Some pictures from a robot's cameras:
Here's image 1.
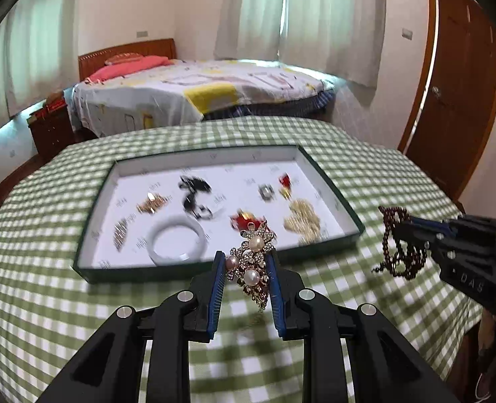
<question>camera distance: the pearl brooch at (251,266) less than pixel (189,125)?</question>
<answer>yes</answer>
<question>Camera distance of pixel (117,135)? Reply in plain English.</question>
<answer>Roughly 50.3 cm.</answer>
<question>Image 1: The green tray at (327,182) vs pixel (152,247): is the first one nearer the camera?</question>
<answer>no</answer>
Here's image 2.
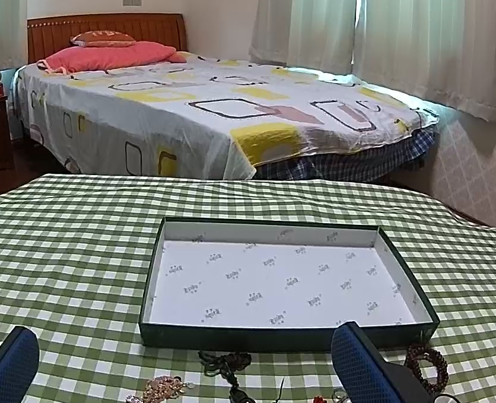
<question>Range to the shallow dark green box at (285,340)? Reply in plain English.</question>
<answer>Somewhere near 34.1 cm.</answer>
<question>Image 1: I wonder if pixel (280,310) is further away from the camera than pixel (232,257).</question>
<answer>no</answer>
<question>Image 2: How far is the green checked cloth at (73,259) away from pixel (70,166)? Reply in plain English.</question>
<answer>About 120.8 cm.</answer>
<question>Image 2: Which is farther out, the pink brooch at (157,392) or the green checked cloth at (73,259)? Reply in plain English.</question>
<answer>The green checked cloth is further away.</answer>
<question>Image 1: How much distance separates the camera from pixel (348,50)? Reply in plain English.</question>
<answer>About 113.8 cm.</answer>
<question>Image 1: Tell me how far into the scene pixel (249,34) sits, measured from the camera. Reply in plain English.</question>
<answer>Pixel (249,34) sits about 147.4 cm away.</answer>
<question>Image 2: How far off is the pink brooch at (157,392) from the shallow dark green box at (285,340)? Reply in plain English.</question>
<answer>Around 13.3 cm, point to point.</answer>
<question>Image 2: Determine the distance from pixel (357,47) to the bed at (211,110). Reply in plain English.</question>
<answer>My estimate is 138.4 cm.</answer>
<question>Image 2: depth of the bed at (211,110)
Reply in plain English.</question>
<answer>Estimated at 97.8 cm.</answer>
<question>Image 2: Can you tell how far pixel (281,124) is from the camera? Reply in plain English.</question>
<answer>About 92.3 cm from the camera.</answer>
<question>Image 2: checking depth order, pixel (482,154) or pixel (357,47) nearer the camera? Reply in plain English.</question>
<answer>The closer one is pixel (482,154).</answer>
